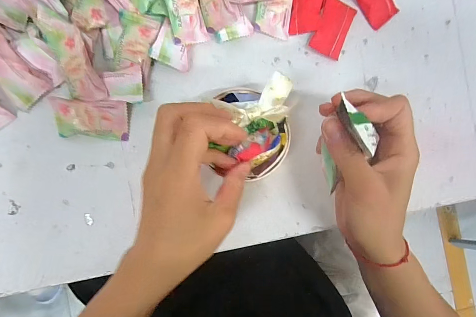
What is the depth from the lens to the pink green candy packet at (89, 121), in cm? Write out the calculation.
Edge pixels: (54, 116), (129, 121)
True size parallel to the image plane ≈ 7.1 cm
Size in pixels = √((129 − 54)² + (121 − 116)²) = 75 px
Focal length ≈ 280 px
Depth = focal length × true size ÷ size in pixels = 280 × 7.1 ÷ 75 = 26.5 cm
